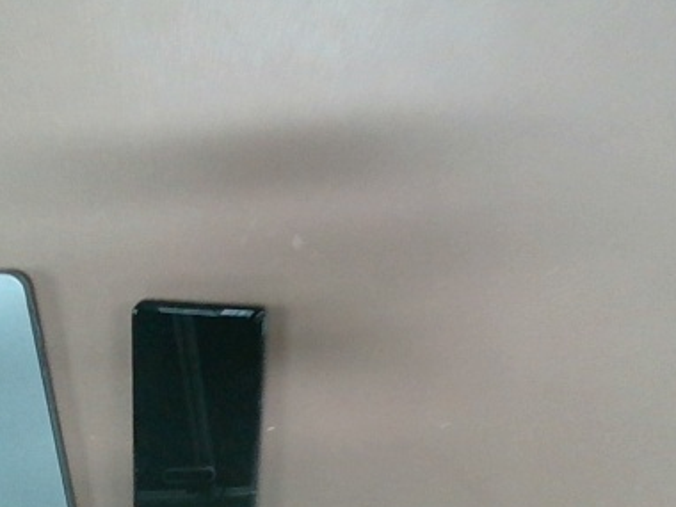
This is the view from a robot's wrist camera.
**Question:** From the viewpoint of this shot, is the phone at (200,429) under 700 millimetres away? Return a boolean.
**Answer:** true

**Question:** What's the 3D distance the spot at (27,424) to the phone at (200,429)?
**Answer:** about 96 millimetres

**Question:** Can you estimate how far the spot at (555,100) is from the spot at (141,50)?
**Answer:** about 205 millimetres

